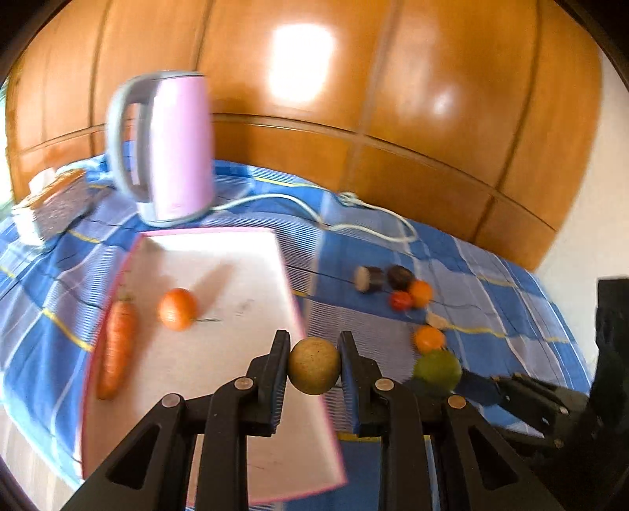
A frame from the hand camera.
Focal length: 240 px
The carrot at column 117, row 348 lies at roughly 14.7 centimeters from the camera.
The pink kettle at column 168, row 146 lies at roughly 25.0 centimeters from the camera.
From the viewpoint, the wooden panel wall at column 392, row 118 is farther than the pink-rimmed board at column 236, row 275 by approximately 12.3 centimeters.
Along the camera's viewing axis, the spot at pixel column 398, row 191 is 49.8 centimeters out.
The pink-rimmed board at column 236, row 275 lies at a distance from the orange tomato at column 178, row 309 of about 9.7 centimeters.
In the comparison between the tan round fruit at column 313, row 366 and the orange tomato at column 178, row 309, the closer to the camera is the tan round fruit.
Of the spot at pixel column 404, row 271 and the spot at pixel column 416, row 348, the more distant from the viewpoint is the spot at pixel column 404, row 271.
